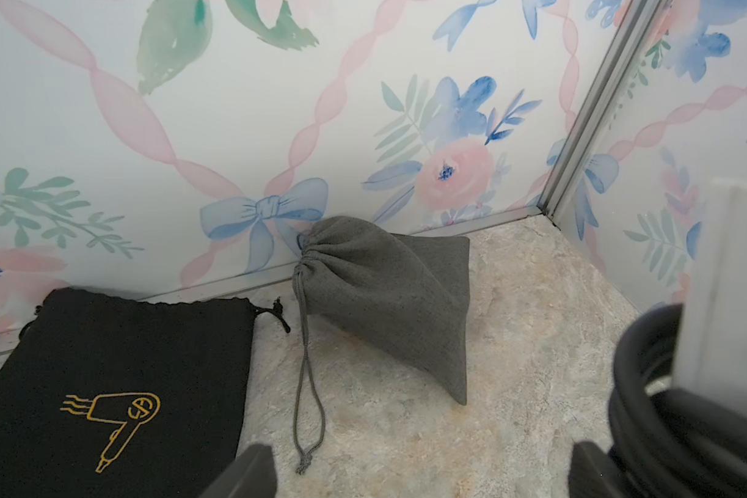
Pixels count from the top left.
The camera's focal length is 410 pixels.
Exchanging the grey pouch at [395, 297] with the black pouch at [104, 424], does the black pouch at [104, 424] travel toward the image's left or right side?
right

If this image were rotated a full 360 degrees, on which side of the grey pouch at [395, 297] would the black pouch at [104, 424] be, left or right?
left

In pixel coordinates with the origin at the top-left and y increasing downward, which has the smaller y value: the grey pouch at [395, 297] or the black pouch at [104, 424]?
the grey pouch

